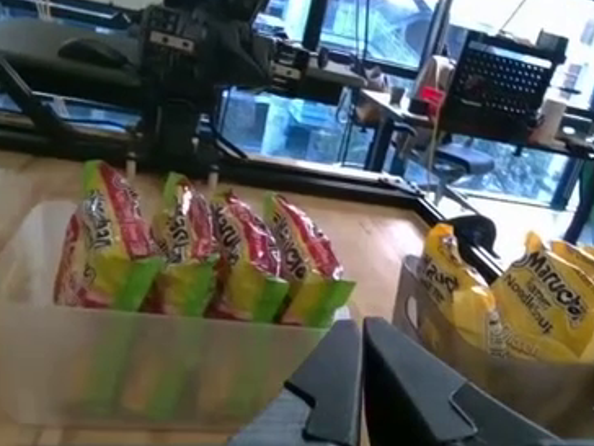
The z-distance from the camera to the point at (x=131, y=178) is 678 millimetres.
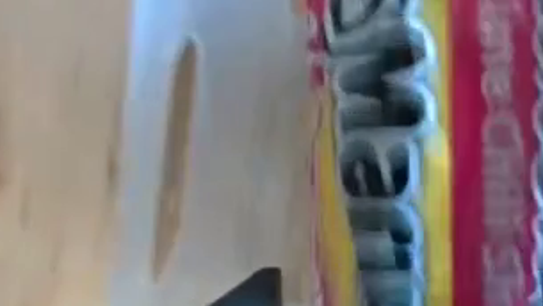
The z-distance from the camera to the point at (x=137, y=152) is 201 millimetres.
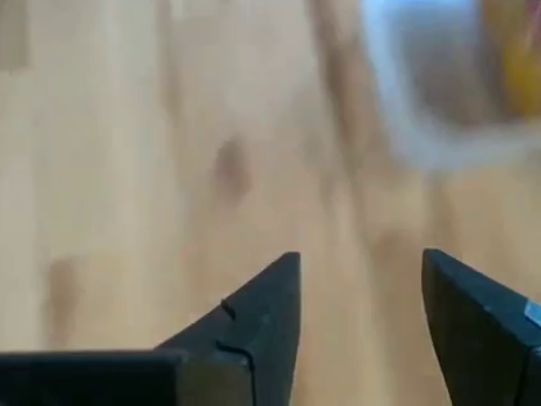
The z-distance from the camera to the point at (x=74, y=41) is 290 millimetres.
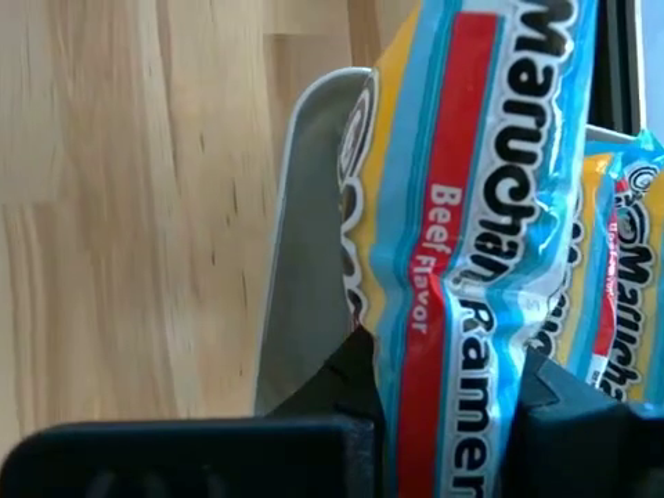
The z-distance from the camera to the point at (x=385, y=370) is 65 millimetres.
